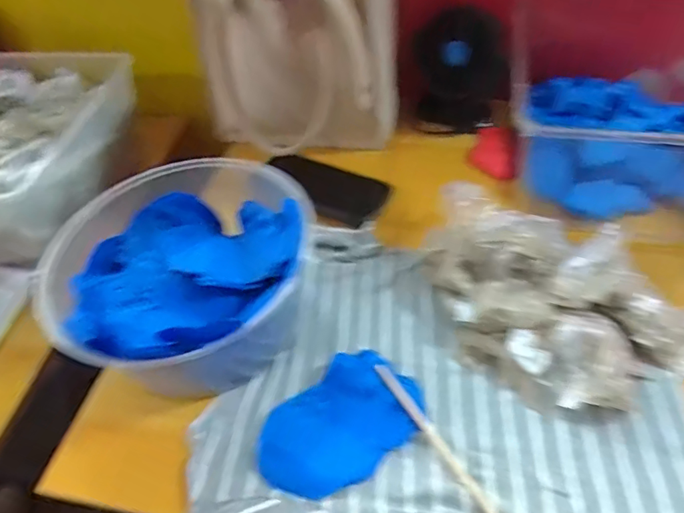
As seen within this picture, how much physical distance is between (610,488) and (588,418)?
0.053 m

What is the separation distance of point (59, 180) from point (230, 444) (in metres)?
0.362

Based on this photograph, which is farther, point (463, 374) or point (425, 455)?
point (463, 374)

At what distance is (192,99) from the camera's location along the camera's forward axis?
2.558 feet

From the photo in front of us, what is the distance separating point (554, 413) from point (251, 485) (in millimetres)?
245

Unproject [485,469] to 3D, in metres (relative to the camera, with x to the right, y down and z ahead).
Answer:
(0.108, 0.160, 0.385)

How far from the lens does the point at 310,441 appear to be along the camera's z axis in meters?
0.400

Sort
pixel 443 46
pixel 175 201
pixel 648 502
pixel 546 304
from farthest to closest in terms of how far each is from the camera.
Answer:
1. pixel 443 46
2. pixel 175 201
3. pixel 546 304
4. pixel 648 502

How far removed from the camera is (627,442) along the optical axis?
389 mm

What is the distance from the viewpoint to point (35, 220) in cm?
57.5

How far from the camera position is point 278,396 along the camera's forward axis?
0.437 meters

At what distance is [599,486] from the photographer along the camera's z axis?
0.370m

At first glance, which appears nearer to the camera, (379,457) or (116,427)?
(379,457)

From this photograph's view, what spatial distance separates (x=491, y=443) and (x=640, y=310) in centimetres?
16.7

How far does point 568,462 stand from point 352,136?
1.281ft

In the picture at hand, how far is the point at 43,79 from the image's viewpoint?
2.400 ft

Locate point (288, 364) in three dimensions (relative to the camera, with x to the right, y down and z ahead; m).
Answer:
(-0.048, 0.096, 0.454)

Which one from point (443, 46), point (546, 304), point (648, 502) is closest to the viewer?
point (648, 502)

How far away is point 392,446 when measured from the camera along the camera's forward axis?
1.305 ft

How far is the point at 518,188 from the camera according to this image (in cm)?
54.0

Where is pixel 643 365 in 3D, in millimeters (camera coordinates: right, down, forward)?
(251, 91, 425)

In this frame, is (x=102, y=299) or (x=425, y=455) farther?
(x=102, y=299)

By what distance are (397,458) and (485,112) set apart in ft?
1.453
